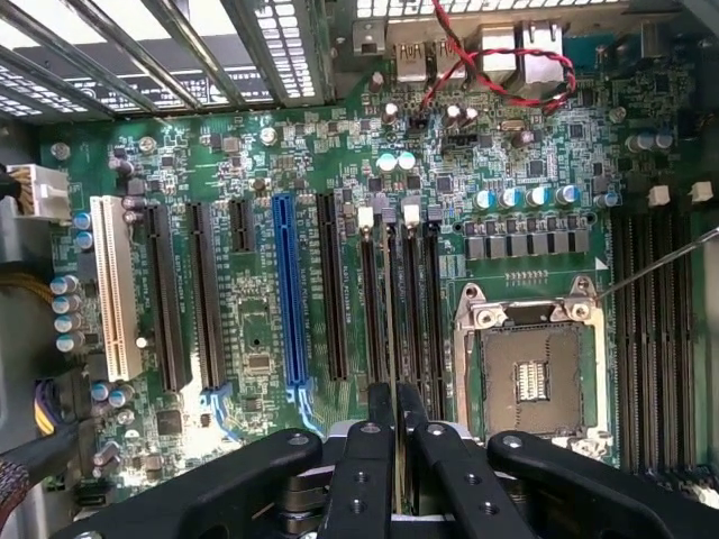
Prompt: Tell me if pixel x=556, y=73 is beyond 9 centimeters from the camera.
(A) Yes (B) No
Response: A

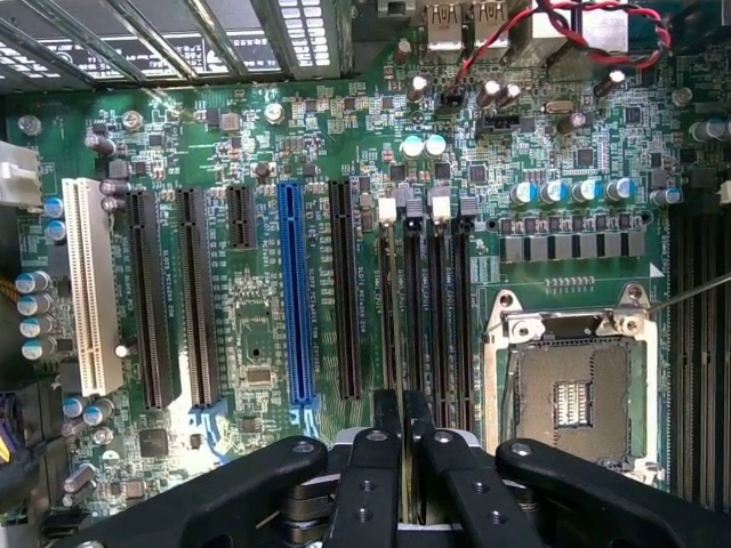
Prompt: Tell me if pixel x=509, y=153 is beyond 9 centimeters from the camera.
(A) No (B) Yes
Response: B

